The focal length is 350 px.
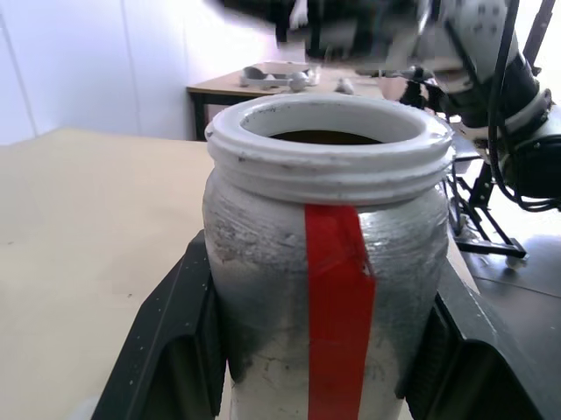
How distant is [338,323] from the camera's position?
0.186ft

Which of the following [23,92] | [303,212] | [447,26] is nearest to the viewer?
[303,212]

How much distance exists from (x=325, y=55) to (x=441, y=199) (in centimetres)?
14.8

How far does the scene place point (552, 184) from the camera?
0.981 ft

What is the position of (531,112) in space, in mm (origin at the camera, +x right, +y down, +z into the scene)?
(205, -81, 278)

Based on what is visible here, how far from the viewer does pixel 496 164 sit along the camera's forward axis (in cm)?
29.7

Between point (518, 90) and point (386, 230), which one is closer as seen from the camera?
point (386, 230)

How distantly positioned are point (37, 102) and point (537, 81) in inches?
32.22

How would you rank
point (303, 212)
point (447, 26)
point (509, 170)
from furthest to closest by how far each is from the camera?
point (509, 170) → point (447, 26) → point (303, 212)

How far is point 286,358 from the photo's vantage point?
0.061 meters

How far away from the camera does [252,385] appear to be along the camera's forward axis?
69mm

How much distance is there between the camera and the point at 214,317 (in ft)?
0.216

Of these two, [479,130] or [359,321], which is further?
[479,130]

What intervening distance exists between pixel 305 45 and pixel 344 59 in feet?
0.084

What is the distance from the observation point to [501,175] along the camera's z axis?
0.320 m

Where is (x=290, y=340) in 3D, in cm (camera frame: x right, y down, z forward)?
(0.2, 2.2, 5.9)

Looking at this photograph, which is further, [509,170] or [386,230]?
[509,170]

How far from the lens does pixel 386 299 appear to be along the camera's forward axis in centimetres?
5.6

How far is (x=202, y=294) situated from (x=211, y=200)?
18 mm

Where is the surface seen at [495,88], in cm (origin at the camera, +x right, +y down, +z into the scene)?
(16.1, -9.2, 25.4)

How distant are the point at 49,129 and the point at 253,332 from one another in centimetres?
84.1

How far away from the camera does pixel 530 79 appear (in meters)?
0.269
